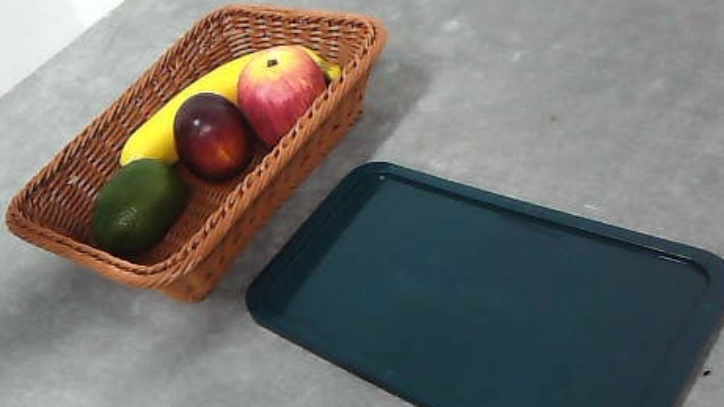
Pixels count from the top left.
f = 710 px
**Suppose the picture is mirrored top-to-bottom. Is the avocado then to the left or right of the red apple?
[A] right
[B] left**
[B] left

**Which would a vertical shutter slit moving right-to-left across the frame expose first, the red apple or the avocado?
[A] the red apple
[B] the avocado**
[A] the red apple

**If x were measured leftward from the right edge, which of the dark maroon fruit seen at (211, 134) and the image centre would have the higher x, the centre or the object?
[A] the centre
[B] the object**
[B] the object

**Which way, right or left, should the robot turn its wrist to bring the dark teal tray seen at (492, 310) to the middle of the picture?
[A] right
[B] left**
[A] right

